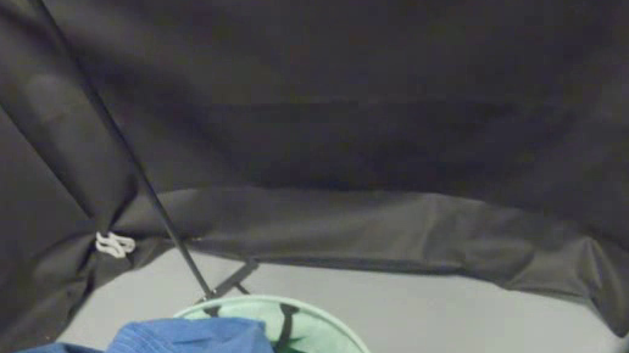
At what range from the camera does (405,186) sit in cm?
83.7

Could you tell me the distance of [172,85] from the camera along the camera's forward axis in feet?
2.034

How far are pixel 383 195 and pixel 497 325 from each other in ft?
1.488

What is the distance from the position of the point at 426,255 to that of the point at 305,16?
68.2 centimetres

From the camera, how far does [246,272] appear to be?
3.291 ft

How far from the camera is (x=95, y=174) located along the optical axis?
0.819 m

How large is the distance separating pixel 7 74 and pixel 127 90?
282 millimetres

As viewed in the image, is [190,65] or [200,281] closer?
[190,65]

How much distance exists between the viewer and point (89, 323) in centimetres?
91.1

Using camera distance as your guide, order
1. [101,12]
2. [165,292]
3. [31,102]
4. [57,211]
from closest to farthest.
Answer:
[101,12], [31,102], [57,211], [165,292]

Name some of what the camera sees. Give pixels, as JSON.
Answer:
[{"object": "thin black rack pole", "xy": [92, 95]}]

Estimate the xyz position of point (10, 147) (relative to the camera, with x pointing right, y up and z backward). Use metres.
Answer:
(-0.640, 0.100, -0.658)

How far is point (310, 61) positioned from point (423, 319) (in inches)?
26.71

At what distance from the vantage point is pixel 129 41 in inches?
21.34

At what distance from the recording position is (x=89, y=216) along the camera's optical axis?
0.916 metres

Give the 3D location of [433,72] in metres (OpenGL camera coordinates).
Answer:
(0.202, 0.191, -0.597)

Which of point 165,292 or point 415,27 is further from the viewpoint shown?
point 165,292

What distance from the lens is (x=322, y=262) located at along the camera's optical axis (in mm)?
996
